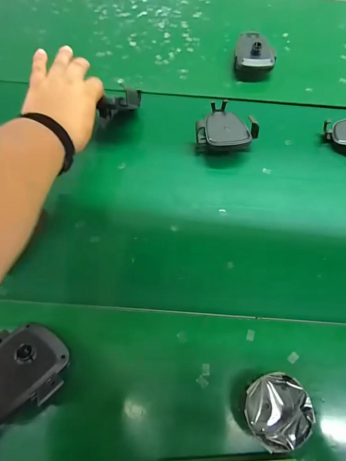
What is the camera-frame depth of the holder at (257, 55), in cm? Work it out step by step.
Opposite edges: (254, 32), (254, 74)
Actual span across the line of sight ≈ 8.1 cm
Span in pixels = 74 - 32 = 42 px
Focal length ≈ 280 px
Distance from the camera = focal length × actual span / span in pixels = 280 × 8.1 / 42 = 54.0 cm
